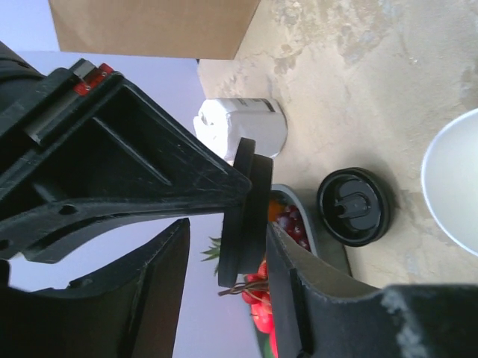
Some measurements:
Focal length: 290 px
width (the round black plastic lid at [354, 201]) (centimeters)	8.4
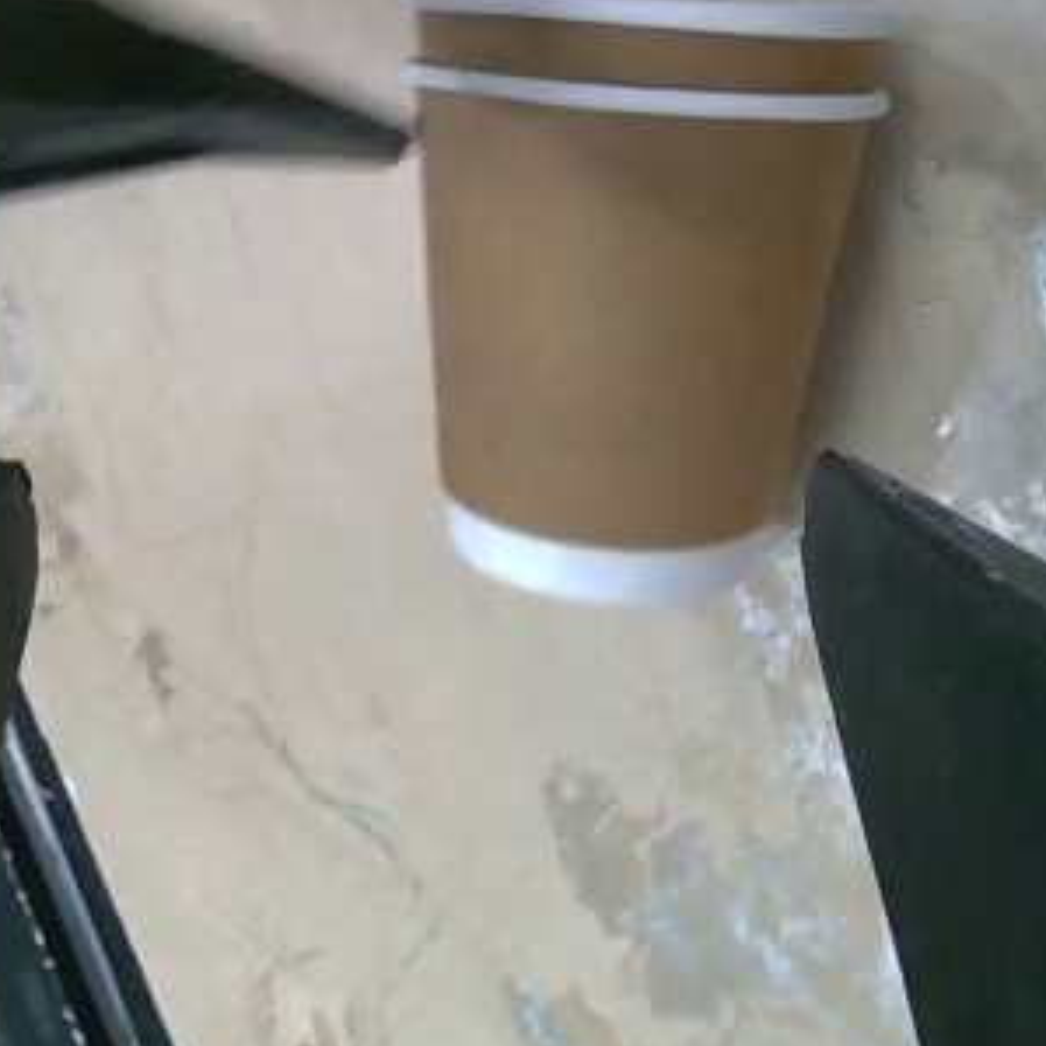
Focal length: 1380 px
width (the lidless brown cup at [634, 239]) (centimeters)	6.9
